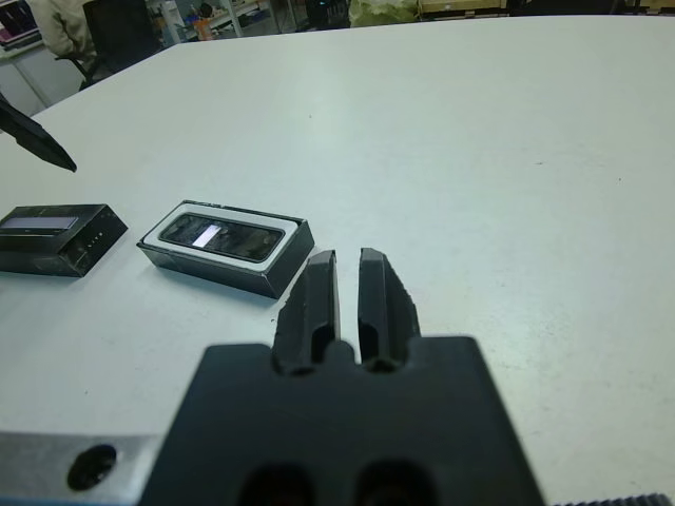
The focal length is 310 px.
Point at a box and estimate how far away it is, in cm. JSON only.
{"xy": [249, 250], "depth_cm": 18.5}
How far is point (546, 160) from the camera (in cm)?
22.8
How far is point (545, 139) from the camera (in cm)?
24.6
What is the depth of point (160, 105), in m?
0.47
